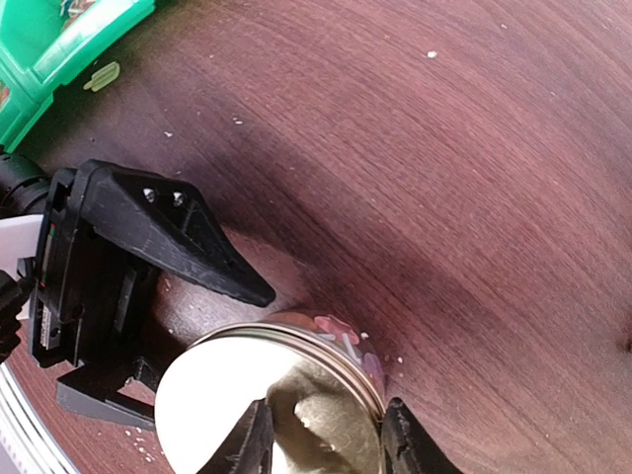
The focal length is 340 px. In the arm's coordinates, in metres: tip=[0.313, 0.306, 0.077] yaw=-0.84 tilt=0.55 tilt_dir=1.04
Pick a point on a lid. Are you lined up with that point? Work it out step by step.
Lid: pixel (326, 434)
Where the gripper would land: (326, 414)
Error right in the picture ≈ 0.000 m
Error up in the picture ≈ -0.007 m
Picture right, in the arm's axes = (cos(yaw), sin(yaw)) = (cos(-0.84), sin(-0.84)) = (0.667, -0.745)
Picture up, in the arm's axes = (-sin(yaw), cos(yaw)) = (0.745, 0.667)
Move = error right · picture right + error up · picture up = 0.000 · (0.667, -0.745) + (-0.007) · (0.745, 0.667) = (-0.005, -0.005) m
New position = tip + move = (0.313, 0.306) + (-0.005, -0.005) = (0.308, 0.301) m
Length of the move = √((-0.005)² + (-0.005)²) = 0.007 m
Lined up (within 0.02 m)? 0.007 < 0.02, so yes
